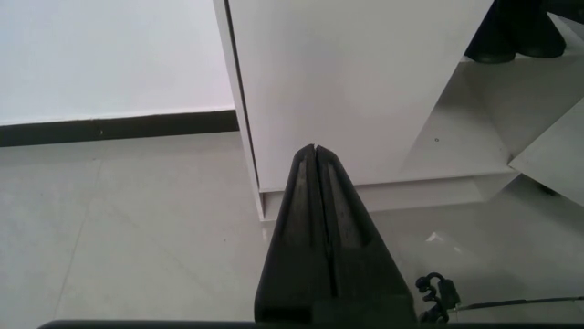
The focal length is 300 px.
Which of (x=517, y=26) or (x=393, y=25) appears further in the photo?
(x=517, y=26)

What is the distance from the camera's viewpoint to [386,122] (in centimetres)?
38.4

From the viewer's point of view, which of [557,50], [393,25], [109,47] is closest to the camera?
[393,25]

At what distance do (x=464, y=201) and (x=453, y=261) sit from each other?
5.40 inches

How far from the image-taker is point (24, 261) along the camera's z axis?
552mm

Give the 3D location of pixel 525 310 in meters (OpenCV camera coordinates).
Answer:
(0.419, 0.249, 0.520)

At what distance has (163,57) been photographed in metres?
0.556

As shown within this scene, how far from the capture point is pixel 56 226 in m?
0.588

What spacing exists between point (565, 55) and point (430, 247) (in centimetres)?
37.0

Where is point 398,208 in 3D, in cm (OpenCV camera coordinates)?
(22.9, 8.2, 62.2)

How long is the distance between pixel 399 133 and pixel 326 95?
0.444 ft

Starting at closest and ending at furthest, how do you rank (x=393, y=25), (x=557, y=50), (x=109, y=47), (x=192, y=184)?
(x=393, y=25), (x=557, y=50), (x=109, y=47), (x=192, y=184)

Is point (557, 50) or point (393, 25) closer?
point (393, 25)

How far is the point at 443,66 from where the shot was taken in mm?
321

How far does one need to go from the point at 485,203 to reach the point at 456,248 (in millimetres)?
137

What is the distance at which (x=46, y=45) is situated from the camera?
0.517 meters

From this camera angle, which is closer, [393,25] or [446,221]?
[393,25]

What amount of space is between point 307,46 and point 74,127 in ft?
2.040

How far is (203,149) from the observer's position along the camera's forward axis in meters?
0.692

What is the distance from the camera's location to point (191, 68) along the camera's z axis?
58.1 centimetres

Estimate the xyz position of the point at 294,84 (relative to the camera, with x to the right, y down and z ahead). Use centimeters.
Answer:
(0.6, -9.1, 31.9)

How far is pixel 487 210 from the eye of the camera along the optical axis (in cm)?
62.5

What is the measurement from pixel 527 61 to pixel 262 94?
1.431ft
